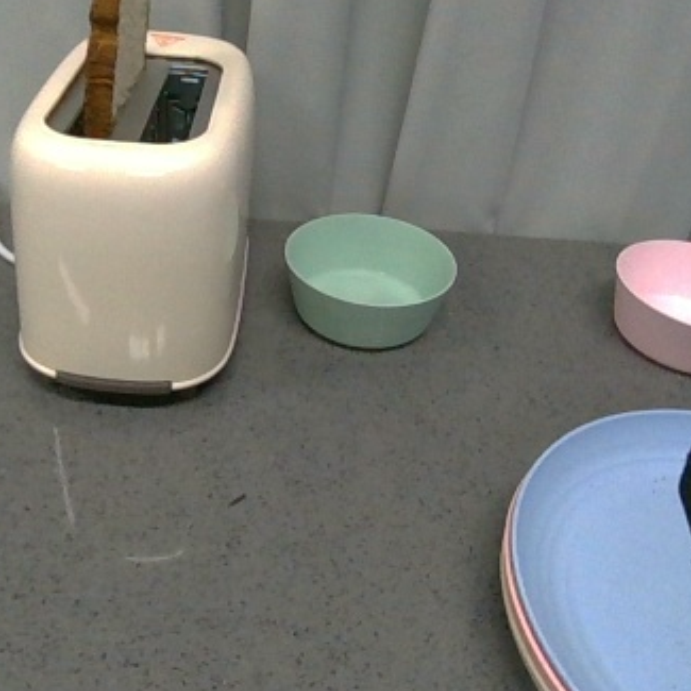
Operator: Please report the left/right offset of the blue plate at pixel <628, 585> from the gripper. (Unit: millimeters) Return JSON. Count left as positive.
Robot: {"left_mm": -179}
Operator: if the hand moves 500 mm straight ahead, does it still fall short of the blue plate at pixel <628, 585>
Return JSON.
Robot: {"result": false}
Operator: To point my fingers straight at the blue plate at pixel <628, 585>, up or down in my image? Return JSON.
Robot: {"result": "down"}
